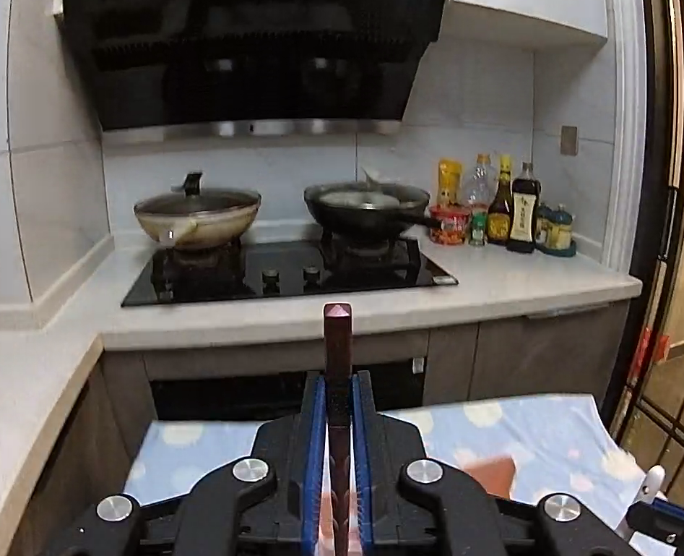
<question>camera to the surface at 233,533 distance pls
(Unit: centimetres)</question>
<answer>Close to 6.0 centimetres.</answer>
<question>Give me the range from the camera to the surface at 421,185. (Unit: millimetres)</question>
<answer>The surface at 421,185 sits about 1416 millimetres away.</answer>
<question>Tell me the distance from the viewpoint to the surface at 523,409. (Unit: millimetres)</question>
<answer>639 millimetres or so.</answer>
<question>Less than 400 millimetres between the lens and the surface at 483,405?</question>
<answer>No</answer>
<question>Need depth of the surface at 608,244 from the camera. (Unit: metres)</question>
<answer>The depth is 1.117 metres.</answer>
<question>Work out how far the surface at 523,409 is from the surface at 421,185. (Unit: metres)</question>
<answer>I get 0.929 metres.</answer>
